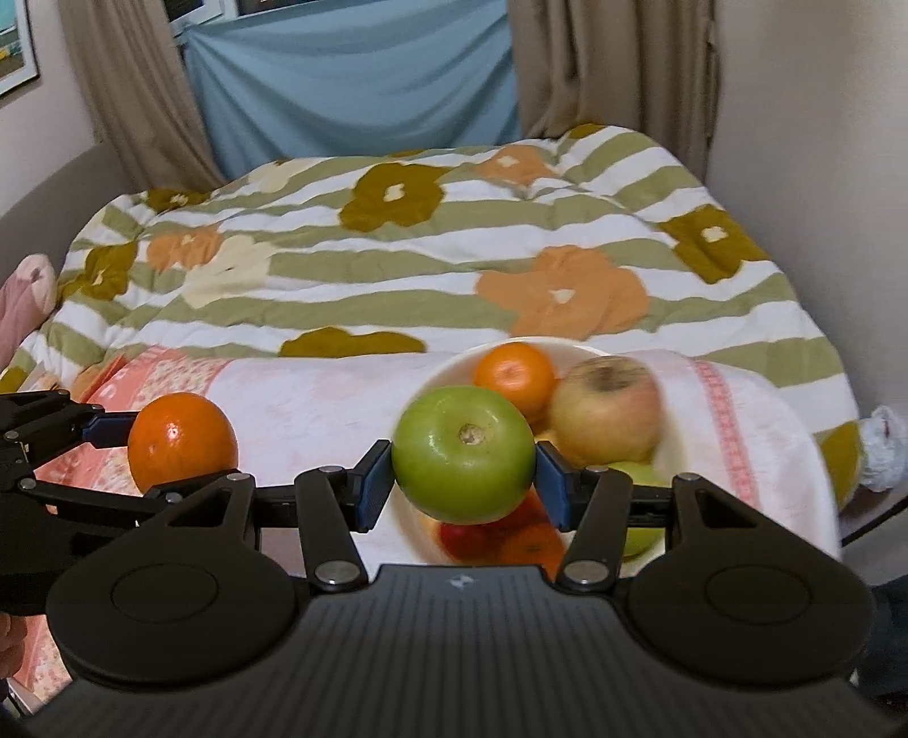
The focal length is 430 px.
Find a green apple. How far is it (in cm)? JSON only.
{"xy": [461, 447], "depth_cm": 12.2}
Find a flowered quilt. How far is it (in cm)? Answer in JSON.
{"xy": [588, 237], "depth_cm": 73.9}
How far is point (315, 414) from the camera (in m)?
0.330
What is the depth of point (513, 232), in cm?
76.0
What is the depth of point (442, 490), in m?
0.119
